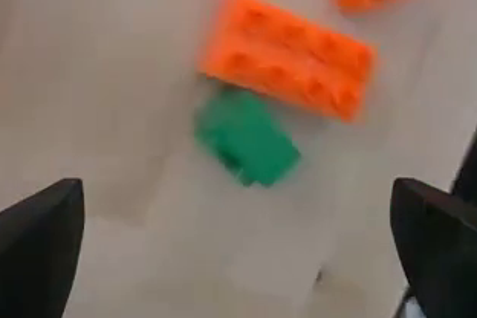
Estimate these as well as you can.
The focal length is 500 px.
Operator: Jaw opening for the orange studded brick at pixel 274,52?
Options: 10.5 cm | 6.9 cm | 3.0 cm | 4.6 cm
Robot: 3.0 cm
Operator: Longest side of the green block — how long?
Options: 4.1 cm | 1.3 cm | 7.2 cm | 2.3 cm
Robot: 4.1 cm
Operator: Give the depth of the orange studded brick at pixel 274,52 relative to the camera.
Options: 38.3 cm | 82.0 cm | 17.9 cm
Robot: 17.9 cm
Operator: How far back from the lens is the green block?
Options: 30.0 cm | 18.3 cm | 11.2 cm
Robot: 18.3 cm
